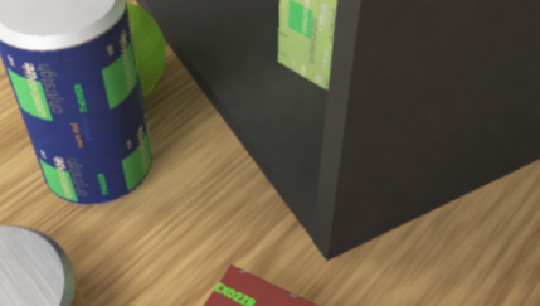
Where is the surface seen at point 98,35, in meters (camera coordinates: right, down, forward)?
(-0.079, -0.054, 0.304)

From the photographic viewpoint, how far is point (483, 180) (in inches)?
15.52

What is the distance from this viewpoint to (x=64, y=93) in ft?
1.04

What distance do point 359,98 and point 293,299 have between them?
10.0 cm

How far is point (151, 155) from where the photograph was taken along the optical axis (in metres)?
0.40

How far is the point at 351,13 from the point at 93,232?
202 millimetres

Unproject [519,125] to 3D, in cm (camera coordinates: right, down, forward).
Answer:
(13.2, -1.5, 37.0)

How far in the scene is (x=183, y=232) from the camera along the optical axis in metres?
0.37

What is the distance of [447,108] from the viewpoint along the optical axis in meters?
0.32

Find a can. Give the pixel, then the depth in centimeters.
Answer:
(76, 81), 31.2 centimeters

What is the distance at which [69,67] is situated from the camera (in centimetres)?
30.6

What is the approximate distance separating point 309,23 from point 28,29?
17.4 centimetres

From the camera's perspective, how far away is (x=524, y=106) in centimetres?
35.8

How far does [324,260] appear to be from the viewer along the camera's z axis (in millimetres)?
363
